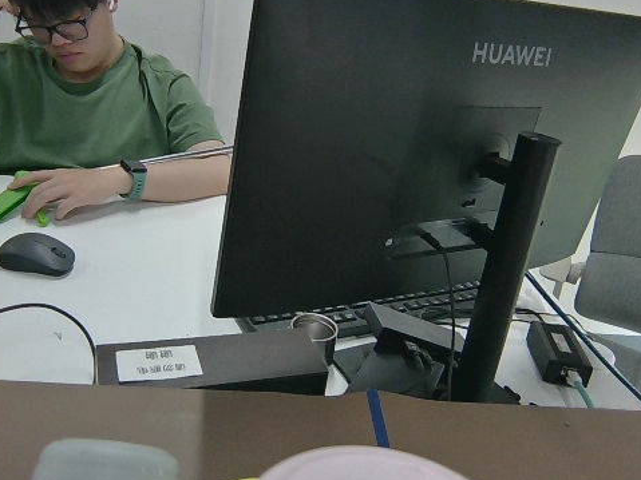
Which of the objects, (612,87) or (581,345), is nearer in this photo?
(612,87)

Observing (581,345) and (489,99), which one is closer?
(489,99)

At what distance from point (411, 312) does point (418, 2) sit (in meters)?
0.470

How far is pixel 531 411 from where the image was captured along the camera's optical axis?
580 mm

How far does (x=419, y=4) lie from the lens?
20.05 inches

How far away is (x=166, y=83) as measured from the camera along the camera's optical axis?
1.272 m

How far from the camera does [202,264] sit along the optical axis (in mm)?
942

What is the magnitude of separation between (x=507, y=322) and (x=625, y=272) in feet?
3.409

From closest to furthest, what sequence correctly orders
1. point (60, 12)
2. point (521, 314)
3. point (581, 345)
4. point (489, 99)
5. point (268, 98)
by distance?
point (268, 98), point (489, 99), point (581, 345), point (521, 314), point (60, 12)

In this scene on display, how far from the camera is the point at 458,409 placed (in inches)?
22.22

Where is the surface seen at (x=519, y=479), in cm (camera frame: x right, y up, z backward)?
(15.8, -19.0, -50.3)

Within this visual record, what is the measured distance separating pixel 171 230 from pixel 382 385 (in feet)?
1.632

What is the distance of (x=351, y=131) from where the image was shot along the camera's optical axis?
0.536 meters

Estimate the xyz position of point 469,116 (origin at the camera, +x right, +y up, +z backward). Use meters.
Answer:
(0.142, 0.118, -0.592)

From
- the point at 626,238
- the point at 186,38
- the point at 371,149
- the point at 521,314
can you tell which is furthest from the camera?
the point at 186,38

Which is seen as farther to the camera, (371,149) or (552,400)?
(552,400)

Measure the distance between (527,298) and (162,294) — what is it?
549mm

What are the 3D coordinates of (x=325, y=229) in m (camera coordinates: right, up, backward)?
(0.005, 0.010, -0.582)

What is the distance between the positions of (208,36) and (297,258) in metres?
1.820

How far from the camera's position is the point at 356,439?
51.2 cm

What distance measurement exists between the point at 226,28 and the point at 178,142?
110.5 centimetres

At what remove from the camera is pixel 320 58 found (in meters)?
0.487

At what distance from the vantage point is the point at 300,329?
2.308ft
